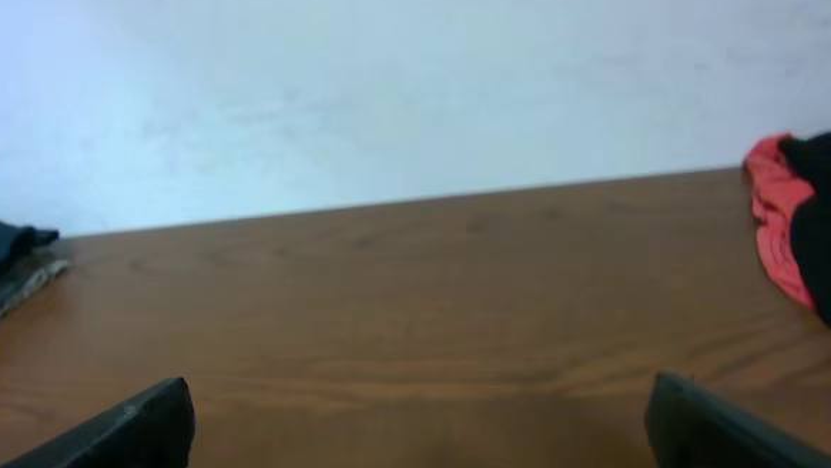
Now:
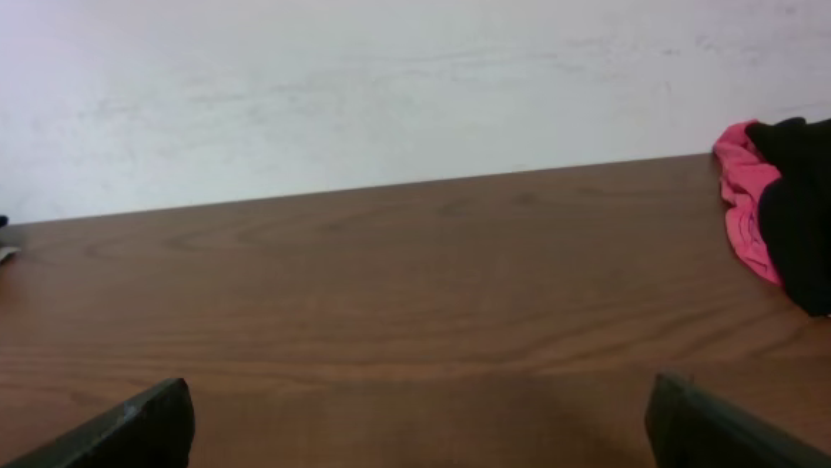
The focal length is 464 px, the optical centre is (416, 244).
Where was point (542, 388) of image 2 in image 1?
[572, 410]
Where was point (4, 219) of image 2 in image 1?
[56, 233]
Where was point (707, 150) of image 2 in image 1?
[738, 164]
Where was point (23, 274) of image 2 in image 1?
[74, 288]
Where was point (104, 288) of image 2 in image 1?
[150, 301]
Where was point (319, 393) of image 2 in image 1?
[358, 410]
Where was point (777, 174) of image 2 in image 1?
[810, 191]
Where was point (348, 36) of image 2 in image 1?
[378, 56]
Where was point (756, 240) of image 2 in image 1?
[787, 260]
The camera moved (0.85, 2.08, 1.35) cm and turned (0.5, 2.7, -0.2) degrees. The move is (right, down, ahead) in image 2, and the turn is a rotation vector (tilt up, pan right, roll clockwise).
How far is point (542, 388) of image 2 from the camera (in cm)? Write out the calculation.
Match in image 1: (572, 410)
Lens distortion: small
Without the rotation = (572, 410) rotated by (-0.5, -2.7, 0.2) degrees = (548, 413)
Disparity in y = 413 − 388 = 25 px
Pixels from centre = 413 − 244 = 169 px
Depth = (focal length × move down − pixels from centre × move ahead) ÷ disparity = (464 × 2.08 − 169 × 1.35) ÷ 25 = (965.12 − 228.15) ÷ 25 = 736.97 ÷ 25 = 29.5 cm
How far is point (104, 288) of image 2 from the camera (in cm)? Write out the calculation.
Match in image 1: (150, 301)
Lens distortion: small
Without the rotation = (150, 301) rotated by (-0.5, -2.7, 0.2) degrees = (120, 306)
Disparity in y = 306 − 288 = 18 px
Pixels from centre = 306 − 244 = 62 px
Depth = (focal length × move down − pixels from centre × move ahead) ÷ disparity = (464 × 2.08 − 62 × 1.35) ÷ 18 = (965.12 − 83.7) ÷ 18 = 881.42 ÷ 18 = 49.0 cm
